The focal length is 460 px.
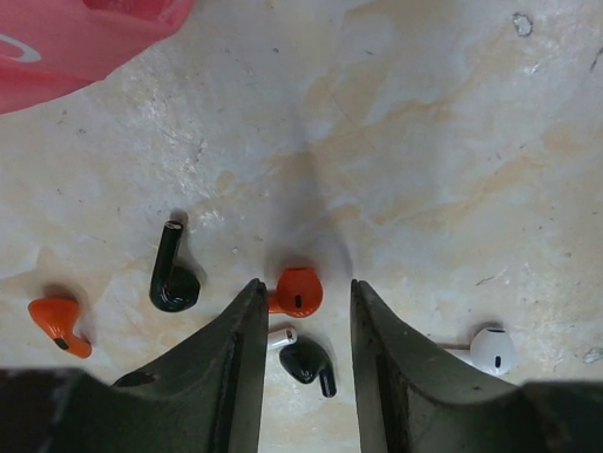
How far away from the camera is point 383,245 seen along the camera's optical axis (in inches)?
5.75

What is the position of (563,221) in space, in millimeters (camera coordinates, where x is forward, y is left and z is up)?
(137, -79, 2)

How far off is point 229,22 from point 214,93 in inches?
0.72

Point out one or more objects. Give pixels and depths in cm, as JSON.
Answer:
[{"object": "red earbud", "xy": [300, 293], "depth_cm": 14.7}]

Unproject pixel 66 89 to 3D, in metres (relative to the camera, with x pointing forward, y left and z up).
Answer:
(0.106, 0.054, 0.031)

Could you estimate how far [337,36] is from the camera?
11.2 cm

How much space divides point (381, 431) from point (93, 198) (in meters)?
0.11

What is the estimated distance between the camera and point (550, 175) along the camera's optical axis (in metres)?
0.13

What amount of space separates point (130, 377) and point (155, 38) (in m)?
0.06

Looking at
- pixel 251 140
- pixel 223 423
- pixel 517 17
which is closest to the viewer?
pixel 223 423

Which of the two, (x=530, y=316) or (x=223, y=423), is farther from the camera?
(x=530, y=316)

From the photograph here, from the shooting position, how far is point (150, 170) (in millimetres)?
136

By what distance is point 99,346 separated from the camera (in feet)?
0.60

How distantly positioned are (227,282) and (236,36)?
0.08 m

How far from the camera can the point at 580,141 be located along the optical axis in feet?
0.40

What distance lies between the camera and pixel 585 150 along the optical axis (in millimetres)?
124

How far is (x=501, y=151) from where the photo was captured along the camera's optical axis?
126 millimetres

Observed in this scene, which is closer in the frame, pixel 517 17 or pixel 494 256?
pixel 517 17
